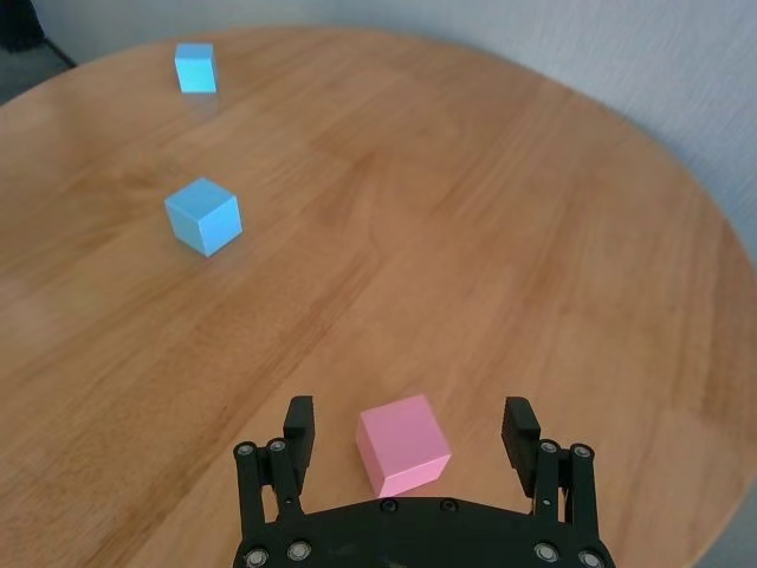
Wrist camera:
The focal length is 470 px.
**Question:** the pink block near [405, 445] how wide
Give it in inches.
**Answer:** Approx. 1.6 in

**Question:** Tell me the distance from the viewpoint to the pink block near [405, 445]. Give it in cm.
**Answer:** Approx. 19.4 cm

